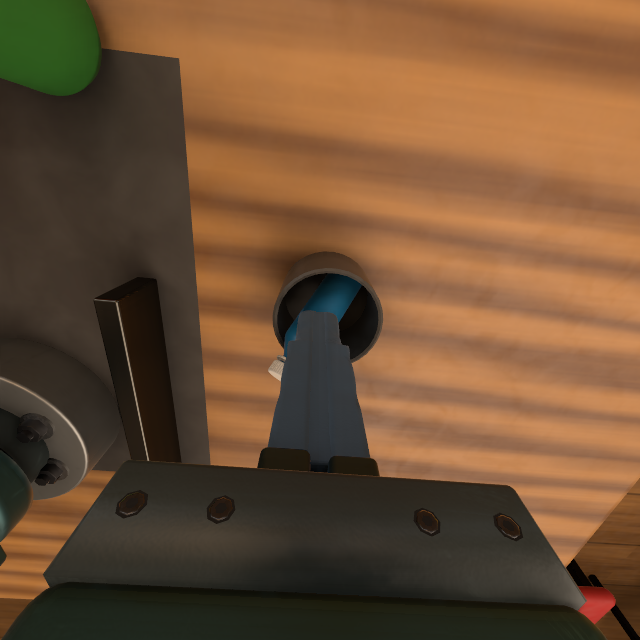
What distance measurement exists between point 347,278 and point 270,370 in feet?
0.263

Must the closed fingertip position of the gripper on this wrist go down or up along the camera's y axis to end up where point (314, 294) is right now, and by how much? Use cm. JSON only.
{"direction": "up", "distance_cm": 2.0}

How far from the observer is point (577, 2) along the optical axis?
0.162m

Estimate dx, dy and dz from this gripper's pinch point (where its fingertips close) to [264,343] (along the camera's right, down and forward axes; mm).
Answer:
(-47, 18, 84)

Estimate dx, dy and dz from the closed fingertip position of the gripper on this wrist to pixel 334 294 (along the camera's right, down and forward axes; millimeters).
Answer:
(11, -20, 24)

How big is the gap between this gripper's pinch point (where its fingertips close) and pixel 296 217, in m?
0.088

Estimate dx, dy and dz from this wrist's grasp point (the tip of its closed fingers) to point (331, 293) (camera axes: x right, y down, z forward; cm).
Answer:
(0.9, -2.0, 2.4)

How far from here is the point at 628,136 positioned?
18.9cm

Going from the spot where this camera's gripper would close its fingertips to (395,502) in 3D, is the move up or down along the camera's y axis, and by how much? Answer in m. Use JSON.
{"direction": "down", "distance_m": 0.032}

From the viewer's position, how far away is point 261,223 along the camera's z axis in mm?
210

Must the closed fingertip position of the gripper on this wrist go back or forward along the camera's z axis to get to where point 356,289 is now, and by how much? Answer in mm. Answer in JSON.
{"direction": "forward", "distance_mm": 36}

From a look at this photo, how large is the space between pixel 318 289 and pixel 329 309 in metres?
0.019

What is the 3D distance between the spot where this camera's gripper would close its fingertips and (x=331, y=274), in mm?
49

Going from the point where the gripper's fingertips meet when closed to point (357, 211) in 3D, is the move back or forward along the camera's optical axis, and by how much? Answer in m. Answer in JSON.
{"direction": "forward", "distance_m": 0.039}

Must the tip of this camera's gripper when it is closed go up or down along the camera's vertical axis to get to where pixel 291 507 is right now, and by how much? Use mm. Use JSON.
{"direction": "down", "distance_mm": 31}

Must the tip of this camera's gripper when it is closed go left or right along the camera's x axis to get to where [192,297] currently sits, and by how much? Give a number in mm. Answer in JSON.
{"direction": "left", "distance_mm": 102}

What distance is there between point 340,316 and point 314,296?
0.022 m

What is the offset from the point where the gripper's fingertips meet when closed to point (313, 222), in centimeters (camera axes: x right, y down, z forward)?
(-0.3, -7.3, 4.2)

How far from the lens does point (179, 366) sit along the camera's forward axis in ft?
0.858

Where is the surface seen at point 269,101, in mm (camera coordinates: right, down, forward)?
(-31, -136, 180)
